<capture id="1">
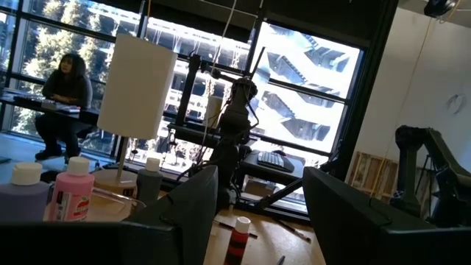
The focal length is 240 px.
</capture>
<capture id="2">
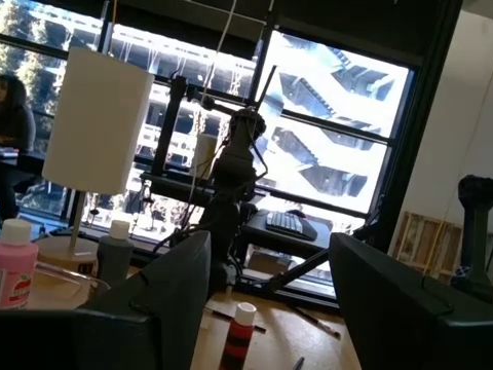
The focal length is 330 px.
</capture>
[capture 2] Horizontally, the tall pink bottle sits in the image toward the left.
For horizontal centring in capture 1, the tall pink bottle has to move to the right.
